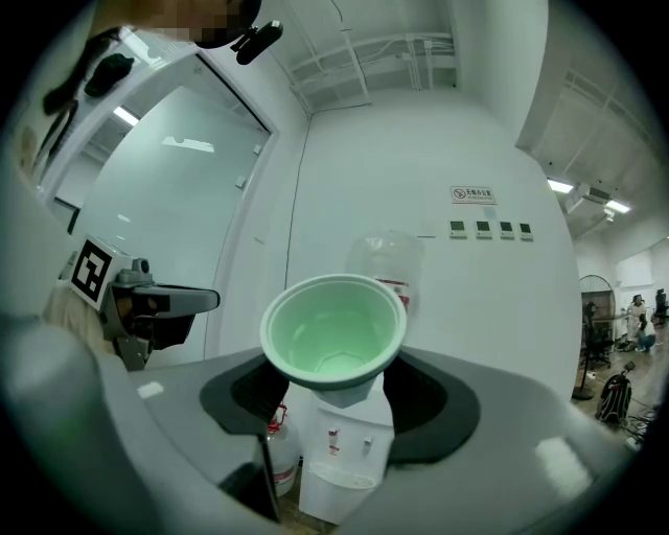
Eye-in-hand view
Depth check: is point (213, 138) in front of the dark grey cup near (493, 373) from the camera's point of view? No dark grey cup in view.
How far apart are point (458, 227) and point (434, 307) in real space, point to point, in millimeters? Approx. 425 mm.
Say the depth of point (355, 125). Give it in millimeters. Approx. 1141 mm.
